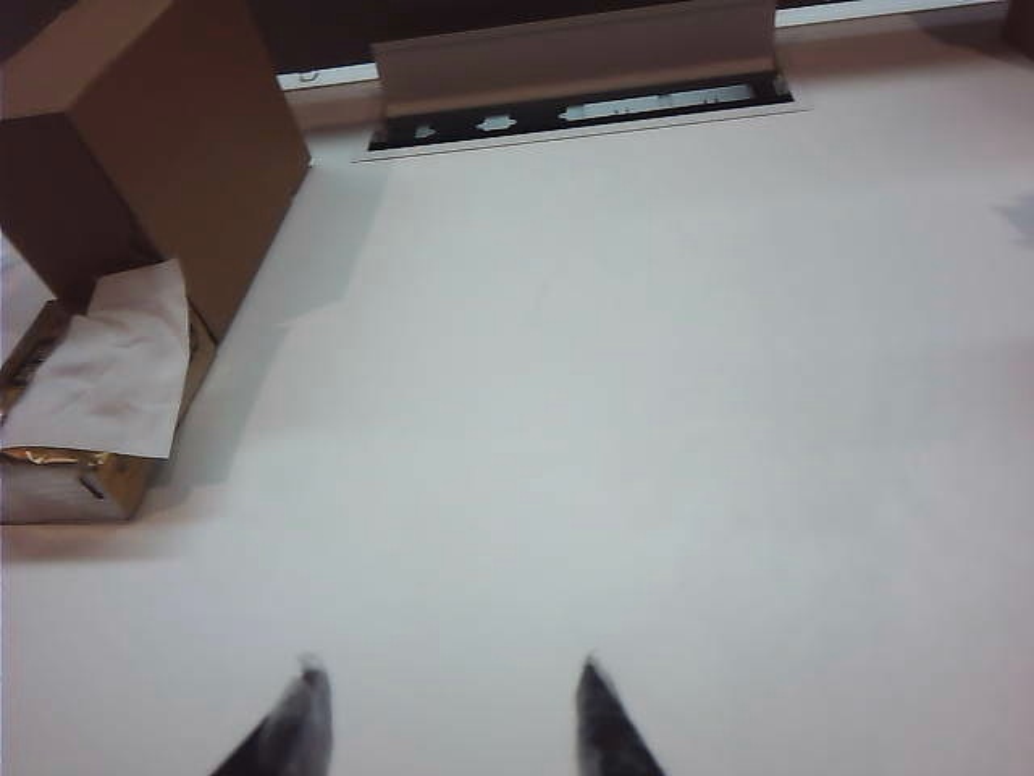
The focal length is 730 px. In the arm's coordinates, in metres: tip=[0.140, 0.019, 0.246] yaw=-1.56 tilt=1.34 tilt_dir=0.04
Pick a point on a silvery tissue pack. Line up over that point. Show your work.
Silvery tissue pack: pixel (88, 404)
Where the gripper would land: below the image
Error right in the image ≈ -0.264 m
Error up in the image ≈ 0.236 m
Image right, in the arm's axes = (cos(yaw), sin(yaw)) = (cos(-1.56), sin(-1.56)) = (0.011, -1.000)
Image up, in the arm's axes = (-sin(yaw), cos(yaw)) = (1.000, 0.011)
Move = error right × image right + error up × image up = -0.264 × (0.011, -1.000) + 0.236 × (1.000, 0.011) = (0.233, 0.267) m
Target = tip + move = (0.140, 0.019) + (0.233, 0.267) = (0.373, 0.286) m
Length of the move = √(0.233² + 0.267²) = 0.354 m
Lined up before moving (within 0.02 m)? 0.354 ≥ 0.02, so no
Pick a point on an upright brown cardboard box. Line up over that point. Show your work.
Upright brown cardboard box: pixel (138, 138)
Where the gripper would land: below the image
Error right in the image ≈ -0.243 m
Error up in the image ≈ 0.369 m
Image right, in the arm's axes = (cos(yaw), sin(yaw)) = (cos(-1.56), sin(-1.56)) = (0.011, -1.000)
Image up, in the arm's axes = (-sin(yaw), cos(yaw)) = (1.000, 0.011)
Move = error right × image right + error up × image up = -0.243 × (0.011, -1.000) + 0.369 × (1.000, 0.011) = (0.366, 0.247) m
Target = tip + move = (0.140, 0.019) + (0.366, 0.247) = (0.506, 0.266) m
Length of the move = √(0.366² + 0.247²) = 0.442 m
Lined up before moving (within 0.02 m)? 0.442 ≥ 0.02, so no
